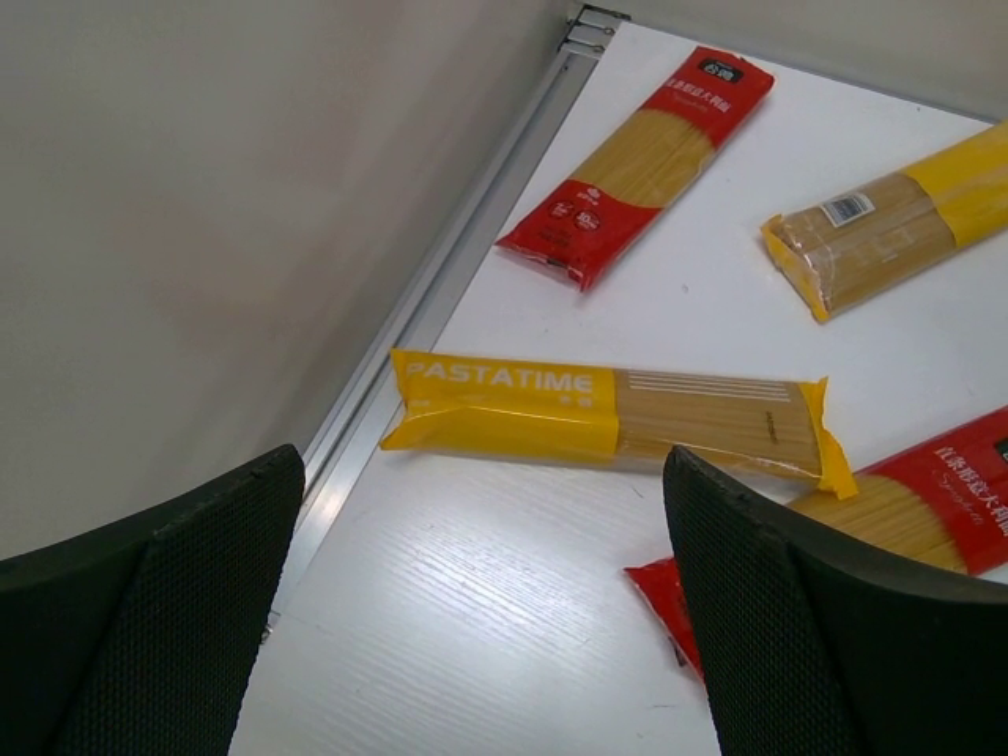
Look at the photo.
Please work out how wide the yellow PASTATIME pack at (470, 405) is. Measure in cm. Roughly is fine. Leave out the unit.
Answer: 7
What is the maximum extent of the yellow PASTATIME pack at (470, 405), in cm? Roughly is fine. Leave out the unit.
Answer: 14
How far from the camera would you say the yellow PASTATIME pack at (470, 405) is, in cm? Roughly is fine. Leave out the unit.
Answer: 41
